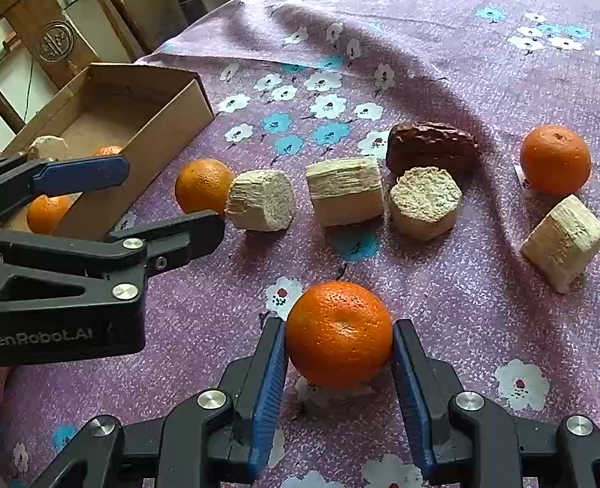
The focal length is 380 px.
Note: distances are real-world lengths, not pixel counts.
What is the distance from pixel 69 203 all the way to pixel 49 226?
2.2 cm

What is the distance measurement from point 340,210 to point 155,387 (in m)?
0.12

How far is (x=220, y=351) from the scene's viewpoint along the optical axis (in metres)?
0.15

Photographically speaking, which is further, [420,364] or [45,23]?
[45,23]

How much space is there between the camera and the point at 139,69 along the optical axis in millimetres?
283

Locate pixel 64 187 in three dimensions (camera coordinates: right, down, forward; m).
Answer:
(-0.129, -0.029, 0.173)

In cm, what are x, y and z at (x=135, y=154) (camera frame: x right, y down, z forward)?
(-10.7, -5.6, 21.9)

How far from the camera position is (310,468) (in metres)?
0.11

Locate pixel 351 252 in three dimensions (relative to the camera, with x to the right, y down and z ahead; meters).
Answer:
(0.022, 0.004, 0.159)

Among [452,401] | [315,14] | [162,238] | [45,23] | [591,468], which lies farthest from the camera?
[45,23]

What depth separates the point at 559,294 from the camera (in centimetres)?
11.2

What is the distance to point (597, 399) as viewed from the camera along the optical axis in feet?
0.29

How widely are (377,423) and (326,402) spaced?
0.02m

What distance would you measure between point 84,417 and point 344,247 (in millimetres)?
158

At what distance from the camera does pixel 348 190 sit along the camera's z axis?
0.497ft

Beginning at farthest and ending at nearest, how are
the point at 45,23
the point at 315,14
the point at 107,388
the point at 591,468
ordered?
the point at 45,23, the point at 315,14, the point at 107,388, the point at 591,468

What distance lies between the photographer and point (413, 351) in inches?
3.74

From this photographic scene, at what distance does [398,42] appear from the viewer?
214 mm

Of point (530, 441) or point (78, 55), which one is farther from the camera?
point (78, 55)

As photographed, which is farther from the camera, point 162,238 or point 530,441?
point 162,238

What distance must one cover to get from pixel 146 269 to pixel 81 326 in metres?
0.03

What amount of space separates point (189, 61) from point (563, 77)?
1.056 ft

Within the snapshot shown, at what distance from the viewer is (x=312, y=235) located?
172 mm
